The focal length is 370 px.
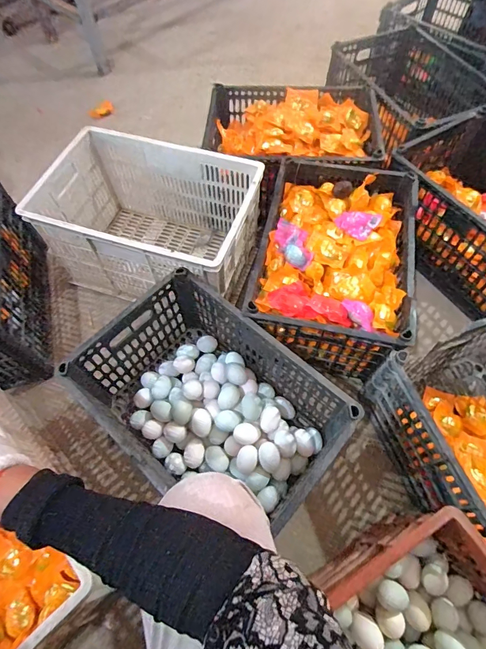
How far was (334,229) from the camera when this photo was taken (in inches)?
32.19

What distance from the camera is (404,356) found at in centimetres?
62.7

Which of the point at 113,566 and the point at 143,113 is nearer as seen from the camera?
the point at 113,566

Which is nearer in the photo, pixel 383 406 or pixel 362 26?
pixel 383 406

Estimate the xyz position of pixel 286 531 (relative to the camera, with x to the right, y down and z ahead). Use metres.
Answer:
(0.082, 0.389, 0.689)

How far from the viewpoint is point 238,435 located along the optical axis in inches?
27.29

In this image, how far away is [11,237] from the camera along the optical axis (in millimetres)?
880

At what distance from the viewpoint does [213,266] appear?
71.2cm

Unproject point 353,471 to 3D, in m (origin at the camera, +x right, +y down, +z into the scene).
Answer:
(0.230, 0.306, 0.764)

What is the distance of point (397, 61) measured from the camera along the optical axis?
128.8cm

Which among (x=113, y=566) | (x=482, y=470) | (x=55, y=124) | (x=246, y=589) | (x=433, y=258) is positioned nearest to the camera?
(x=246, y=589)

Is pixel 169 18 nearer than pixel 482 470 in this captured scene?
No

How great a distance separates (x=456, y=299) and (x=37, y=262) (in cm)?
111.5

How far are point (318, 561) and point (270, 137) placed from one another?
92.3 cm

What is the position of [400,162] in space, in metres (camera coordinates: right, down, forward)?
(0.371, -0.381, 0.863)

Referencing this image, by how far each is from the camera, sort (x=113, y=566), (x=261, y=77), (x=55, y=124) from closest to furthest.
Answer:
(x=113, y=566)
(x=55, y=124)
(x=261, y=77)

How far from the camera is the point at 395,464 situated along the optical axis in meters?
0.762

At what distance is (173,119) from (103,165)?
0.489 meters

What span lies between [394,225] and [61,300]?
853 millimetres

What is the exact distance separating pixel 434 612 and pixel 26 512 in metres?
0.585

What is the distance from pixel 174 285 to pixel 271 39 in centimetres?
148.7

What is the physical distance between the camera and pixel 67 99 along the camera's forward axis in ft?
4.340

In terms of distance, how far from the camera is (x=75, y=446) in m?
0.796
